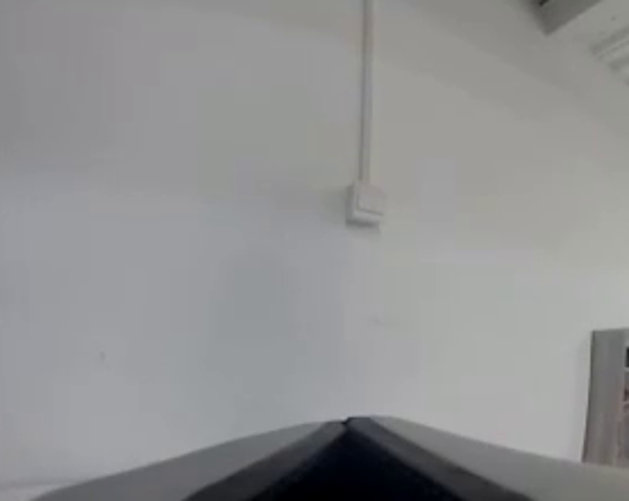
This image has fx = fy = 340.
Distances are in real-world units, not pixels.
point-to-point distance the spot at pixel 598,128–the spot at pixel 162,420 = 183.8 centimeters.
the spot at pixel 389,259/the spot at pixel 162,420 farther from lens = The spot at pixel 389,259.
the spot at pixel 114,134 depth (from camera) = 58.8 centimeters.
